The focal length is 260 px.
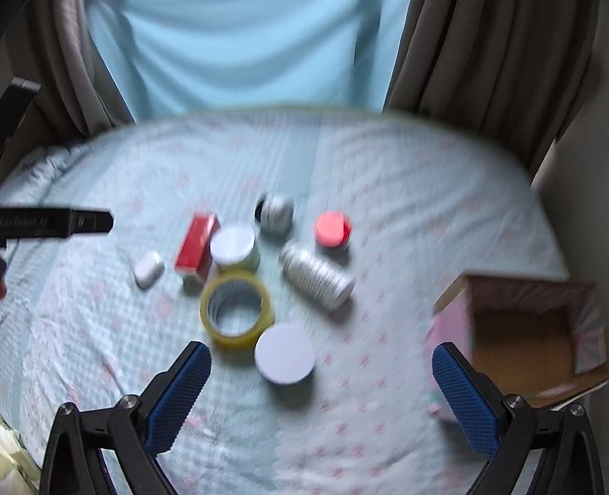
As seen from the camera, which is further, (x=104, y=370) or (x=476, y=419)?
(x=104, y=370)

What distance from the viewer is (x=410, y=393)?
0.900 ft

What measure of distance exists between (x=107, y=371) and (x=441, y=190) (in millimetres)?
676

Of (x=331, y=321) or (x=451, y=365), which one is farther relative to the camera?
(x=331, y=321)

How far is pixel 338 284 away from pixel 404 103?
649 mm

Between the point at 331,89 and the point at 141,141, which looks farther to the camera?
the point at 331,89

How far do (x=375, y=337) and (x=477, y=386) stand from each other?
0.262 m

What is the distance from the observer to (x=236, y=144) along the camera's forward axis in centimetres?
55.8

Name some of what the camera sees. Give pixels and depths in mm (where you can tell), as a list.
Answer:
- blue cloth (251, 42)
- open cardboard box (529, 333): 286 mm
- white round lid (284, 353): 273 mm

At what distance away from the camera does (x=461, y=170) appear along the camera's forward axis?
0.499 meters

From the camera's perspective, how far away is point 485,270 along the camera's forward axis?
1.185 ft

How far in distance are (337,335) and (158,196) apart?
1.451 feet

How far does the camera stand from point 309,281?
33.6 cm

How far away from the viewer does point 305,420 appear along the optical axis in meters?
0.265

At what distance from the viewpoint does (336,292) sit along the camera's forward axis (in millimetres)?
316

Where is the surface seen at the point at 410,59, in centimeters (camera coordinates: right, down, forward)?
(27.5, -52.2, 53.8)

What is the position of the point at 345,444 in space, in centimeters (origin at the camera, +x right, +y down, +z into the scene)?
(4.6, 23.1, 24.4)

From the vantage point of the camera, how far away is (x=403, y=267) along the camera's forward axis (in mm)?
374
